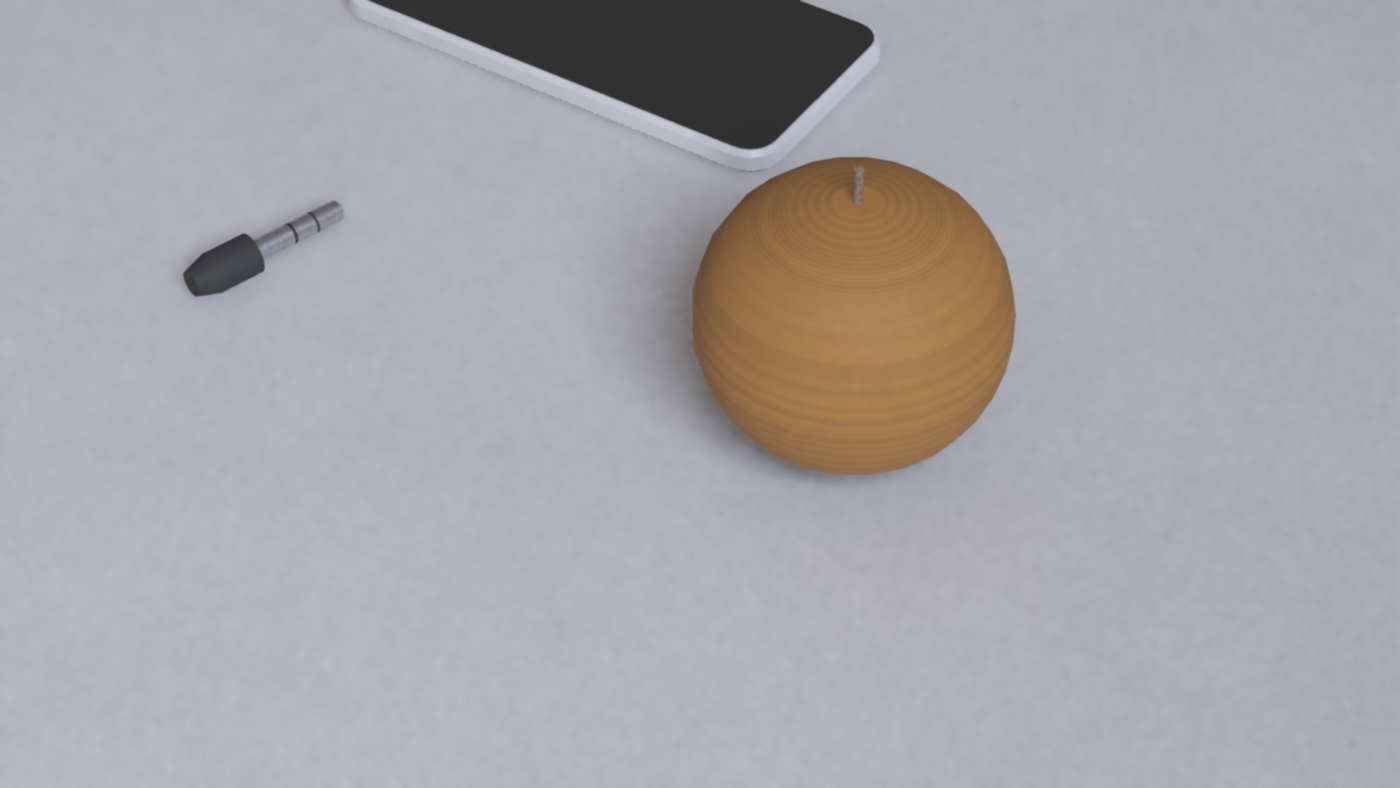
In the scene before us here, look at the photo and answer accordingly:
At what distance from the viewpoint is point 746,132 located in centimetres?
82.6

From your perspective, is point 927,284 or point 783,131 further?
point 783,131

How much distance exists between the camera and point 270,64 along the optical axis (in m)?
0.865

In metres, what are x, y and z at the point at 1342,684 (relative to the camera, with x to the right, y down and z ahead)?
(0.156, 0.071, 0.680)

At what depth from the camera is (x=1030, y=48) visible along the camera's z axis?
2.850 ft

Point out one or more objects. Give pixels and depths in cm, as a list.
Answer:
- plug (252, 253): 78.4 cm

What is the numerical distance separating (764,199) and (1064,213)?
0.455ft

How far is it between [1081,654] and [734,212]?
0.464ft

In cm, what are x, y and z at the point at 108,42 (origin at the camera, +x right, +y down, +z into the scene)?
(-18.5, -11.0, 87.3)

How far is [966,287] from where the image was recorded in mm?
690

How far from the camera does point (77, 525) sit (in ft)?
2.367

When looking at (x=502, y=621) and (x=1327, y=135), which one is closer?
(x=502, y=621)

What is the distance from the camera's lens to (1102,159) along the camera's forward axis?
0.829 m

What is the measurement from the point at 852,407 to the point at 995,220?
141 millimetres

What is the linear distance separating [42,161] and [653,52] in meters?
0.186

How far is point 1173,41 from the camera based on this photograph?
0.871 meters

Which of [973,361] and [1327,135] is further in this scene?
[1327,135]

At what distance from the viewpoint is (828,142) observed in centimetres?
83.5
